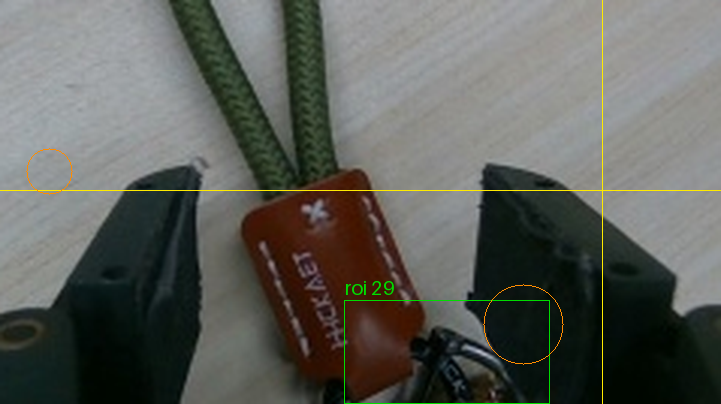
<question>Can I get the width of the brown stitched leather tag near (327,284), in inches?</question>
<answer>~1.0 inches</answer>
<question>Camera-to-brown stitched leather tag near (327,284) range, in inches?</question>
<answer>~4.6 inches</answer>
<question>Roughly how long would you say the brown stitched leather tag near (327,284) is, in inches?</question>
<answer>~1.5 inches</answer>
